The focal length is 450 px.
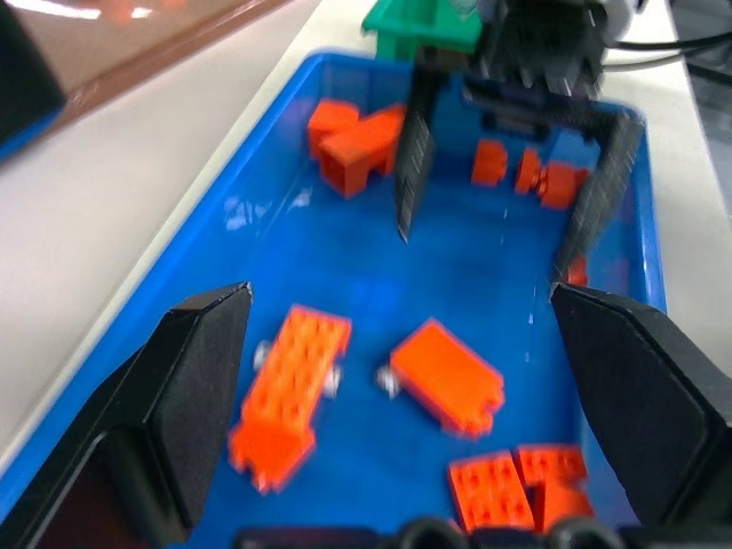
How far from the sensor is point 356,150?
280 mm

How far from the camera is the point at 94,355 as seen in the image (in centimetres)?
17.3

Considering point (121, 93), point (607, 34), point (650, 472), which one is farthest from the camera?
point (121, 93)

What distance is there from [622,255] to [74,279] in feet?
0.963

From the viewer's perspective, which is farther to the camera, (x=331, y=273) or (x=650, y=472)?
(x=331, y=273)

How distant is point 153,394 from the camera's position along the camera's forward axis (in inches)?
2.41

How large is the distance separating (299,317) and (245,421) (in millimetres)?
54

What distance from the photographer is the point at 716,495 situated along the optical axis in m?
0.059

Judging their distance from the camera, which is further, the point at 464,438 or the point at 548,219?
the point at 548,219

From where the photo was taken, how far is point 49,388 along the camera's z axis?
0.706 ft

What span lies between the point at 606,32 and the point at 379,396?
18.2 cm

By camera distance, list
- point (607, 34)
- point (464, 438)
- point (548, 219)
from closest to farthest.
point (607, 34), point (464, 438), point (548, 219)

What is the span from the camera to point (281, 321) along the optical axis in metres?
0.243

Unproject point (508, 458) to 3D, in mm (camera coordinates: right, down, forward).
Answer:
(63, 80, 197)

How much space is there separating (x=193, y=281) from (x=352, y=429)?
0.104 metres

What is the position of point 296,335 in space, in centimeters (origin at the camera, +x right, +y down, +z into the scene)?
(-3.3, 2.8, 21.6)

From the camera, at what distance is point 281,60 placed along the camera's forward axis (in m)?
0.400

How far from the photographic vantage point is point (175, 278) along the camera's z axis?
0.204m

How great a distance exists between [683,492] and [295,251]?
0.230 metres

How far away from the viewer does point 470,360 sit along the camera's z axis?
207 mm

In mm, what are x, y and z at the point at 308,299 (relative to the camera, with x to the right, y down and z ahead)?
(-32, 12, 251)

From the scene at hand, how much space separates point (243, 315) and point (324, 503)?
13.4 cm

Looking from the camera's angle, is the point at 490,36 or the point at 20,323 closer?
the point at 490,36
